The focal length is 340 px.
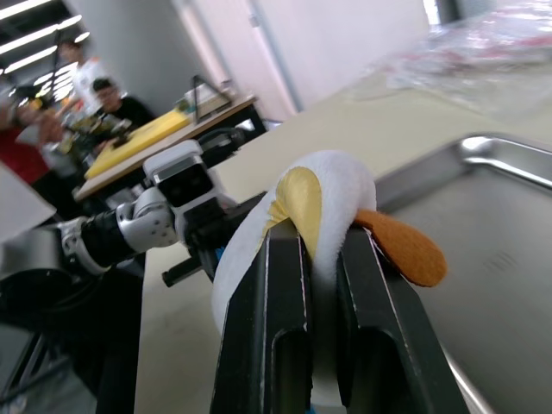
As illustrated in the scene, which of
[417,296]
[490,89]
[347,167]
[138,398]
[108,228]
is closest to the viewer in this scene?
[417,296]

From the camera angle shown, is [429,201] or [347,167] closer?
[347,167]

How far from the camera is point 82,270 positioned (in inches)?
13.81

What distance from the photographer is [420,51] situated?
644 mm

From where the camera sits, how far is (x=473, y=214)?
293 mm

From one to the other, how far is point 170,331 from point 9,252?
0.574 feet

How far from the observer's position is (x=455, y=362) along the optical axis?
0.641 feet

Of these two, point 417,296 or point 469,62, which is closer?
point 417,296

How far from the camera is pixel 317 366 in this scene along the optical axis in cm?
6.7

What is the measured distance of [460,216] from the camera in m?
0.298

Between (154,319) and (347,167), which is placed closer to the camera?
(347,167)

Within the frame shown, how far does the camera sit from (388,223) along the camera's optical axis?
7.6 cm

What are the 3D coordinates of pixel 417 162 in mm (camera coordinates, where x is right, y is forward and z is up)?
(145, 347, 41)

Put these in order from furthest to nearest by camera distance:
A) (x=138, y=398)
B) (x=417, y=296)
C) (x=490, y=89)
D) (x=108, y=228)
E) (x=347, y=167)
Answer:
(x=490, y=89), (x=108, y=228), (x=138, y=398), (x=347, y=167), (x=417, y=296)

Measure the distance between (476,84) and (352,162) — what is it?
0.515 metres

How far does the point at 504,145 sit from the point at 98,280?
0.453m

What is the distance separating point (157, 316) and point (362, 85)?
66.6cm

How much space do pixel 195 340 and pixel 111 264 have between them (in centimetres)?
13.3

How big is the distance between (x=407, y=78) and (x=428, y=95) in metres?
0.077

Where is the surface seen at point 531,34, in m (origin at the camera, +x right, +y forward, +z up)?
(0.359, 0.470, 0.237)

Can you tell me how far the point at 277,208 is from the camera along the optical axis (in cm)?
10.3

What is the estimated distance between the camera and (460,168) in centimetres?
34.4

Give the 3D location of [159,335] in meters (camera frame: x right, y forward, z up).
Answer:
(-0.117, 0.333, -0.133)
